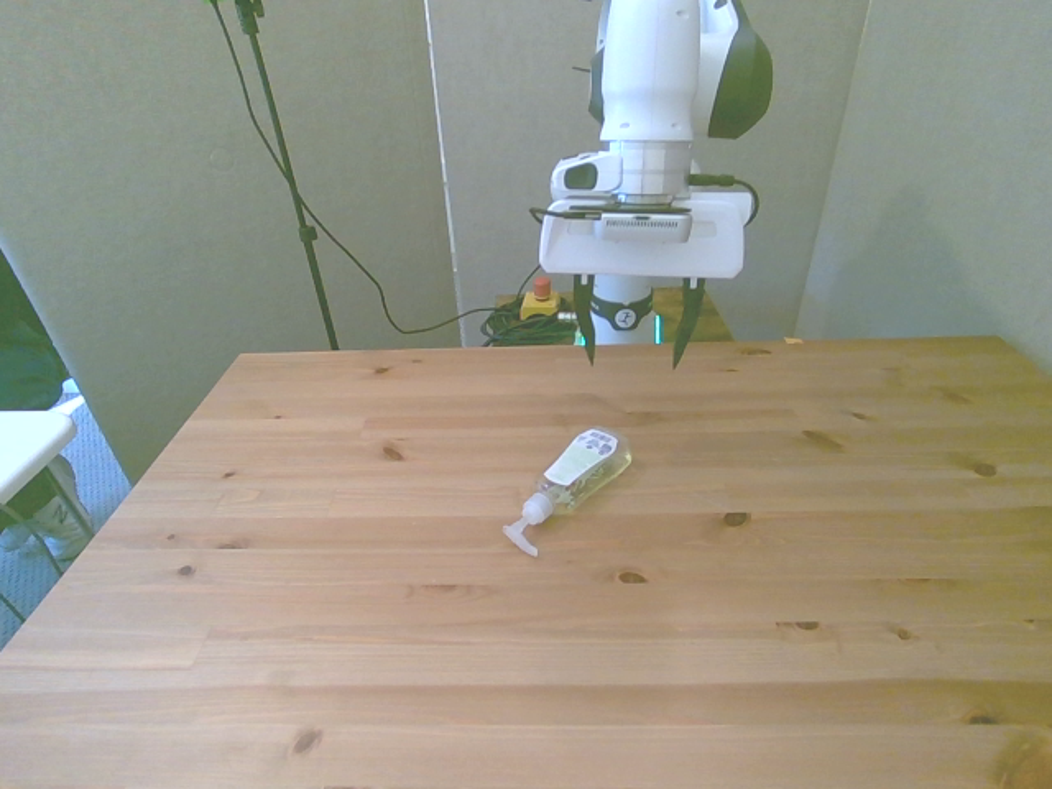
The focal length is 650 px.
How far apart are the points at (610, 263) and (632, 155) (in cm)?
10.4
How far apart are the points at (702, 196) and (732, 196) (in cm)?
3.0
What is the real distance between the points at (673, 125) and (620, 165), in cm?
5.4
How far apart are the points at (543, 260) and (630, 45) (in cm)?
20.1
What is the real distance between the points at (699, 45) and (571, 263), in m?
0.216
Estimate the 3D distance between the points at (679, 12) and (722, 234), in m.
0.189
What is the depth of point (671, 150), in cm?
56.9
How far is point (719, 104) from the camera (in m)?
0.626
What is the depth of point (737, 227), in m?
0.602
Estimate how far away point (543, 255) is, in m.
0.641
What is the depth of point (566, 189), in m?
0.602
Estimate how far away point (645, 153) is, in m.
0.568
